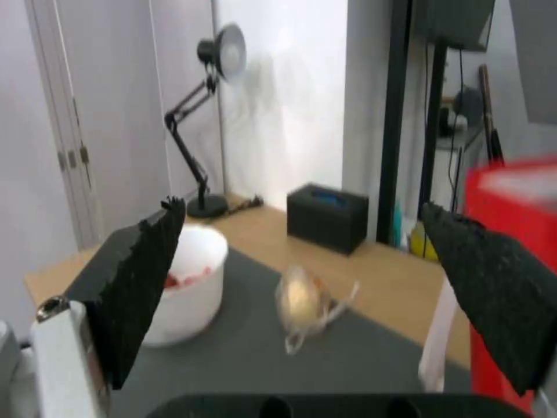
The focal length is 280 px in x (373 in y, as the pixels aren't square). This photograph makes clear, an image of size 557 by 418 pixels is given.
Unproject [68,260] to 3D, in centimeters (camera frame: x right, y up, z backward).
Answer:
(-56.4, -9.8, -74.2)

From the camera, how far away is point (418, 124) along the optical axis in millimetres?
1315

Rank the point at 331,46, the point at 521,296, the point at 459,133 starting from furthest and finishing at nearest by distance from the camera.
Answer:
the point at 459,133 → the point at 331,46 → the point at 521,296

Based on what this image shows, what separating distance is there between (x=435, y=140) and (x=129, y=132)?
1317 millimetres

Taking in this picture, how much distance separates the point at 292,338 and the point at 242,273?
8.67 inches

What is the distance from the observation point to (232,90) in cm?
106.7

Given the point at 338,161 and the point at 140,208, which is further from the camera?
the point at 140,208

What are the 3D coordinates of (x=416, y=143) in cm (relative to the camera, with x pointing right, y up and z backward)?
(64.6, 24.0, -134.9)

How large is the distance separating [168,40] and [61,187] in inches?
23.83

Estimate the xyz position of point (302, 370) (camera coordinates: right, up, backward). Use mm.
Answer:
(35, -197, -465)

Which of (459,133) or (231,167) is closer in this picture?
(231,167)

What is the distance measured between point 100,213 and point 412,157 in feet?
4.373

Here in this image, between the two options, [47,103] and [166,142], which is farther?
[166,142]

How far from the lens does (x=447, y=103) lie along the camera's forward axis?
1951mm

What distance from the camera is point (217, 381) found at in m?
0.455

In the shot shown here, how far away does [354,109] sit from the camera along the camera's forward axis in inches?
33.06

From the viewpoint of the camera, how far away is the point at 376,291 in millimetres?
628

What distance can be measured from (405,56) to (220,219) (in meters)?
0.679

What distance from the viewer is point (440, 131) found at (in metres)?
1.760

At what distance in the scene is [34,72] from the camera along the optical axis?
859 mm

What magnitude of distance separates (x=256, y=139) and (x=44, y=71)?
0.683m

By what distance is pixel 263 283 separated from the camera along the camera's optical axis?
2.180ft

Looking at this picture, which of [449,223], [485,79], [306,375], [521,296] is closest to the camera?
[521,296]
